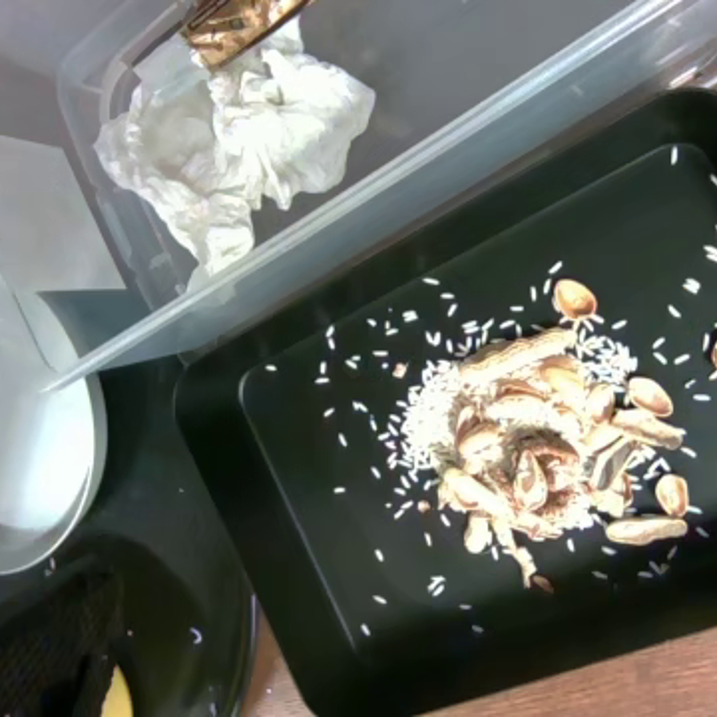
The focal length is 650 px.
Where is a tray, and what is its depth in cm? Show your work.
Pixel: (664, 188)
Endpoints: (434, 222), (646, 646)
Span in pixels = sqrt((646 - 434)^2 + (646 - 222)^2) = 474 px
True span ≈ 20.1 cm
Depth = focal length * true span / span in pixels = 650 * 20.1 / 474 = 27.6 cm
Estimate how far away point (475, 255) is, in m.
0.297
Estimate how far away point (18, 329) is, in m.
0.380
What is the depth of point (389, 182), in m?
0.203
